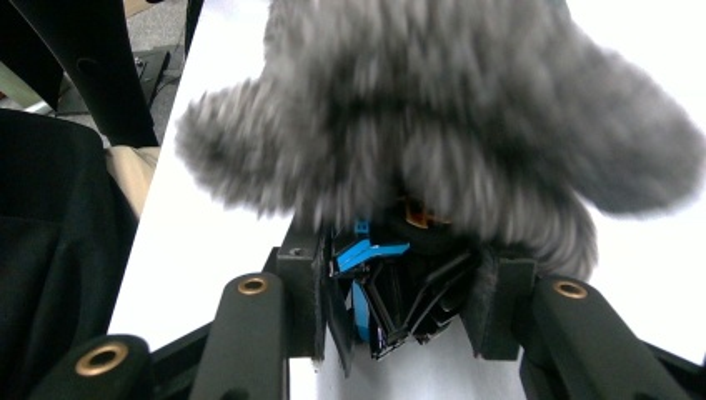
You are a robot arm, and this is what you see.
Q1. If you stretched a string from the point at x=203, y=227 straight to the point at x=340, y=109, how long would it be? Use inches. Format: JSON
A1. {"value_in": 4.4}

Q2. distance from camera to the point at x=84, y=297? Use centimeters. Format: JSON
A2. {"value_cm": 20.5}

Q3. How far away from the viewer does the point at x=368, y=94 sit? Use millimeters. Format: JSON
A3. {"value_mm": 60}

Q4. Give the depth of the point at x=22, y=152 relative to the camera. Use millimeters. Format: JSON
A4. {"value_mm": 249}

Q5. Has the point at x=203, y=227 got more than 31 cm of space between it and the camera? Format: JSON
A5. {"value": false}

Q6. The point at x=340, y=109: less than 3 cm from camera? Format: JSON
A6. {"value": false}

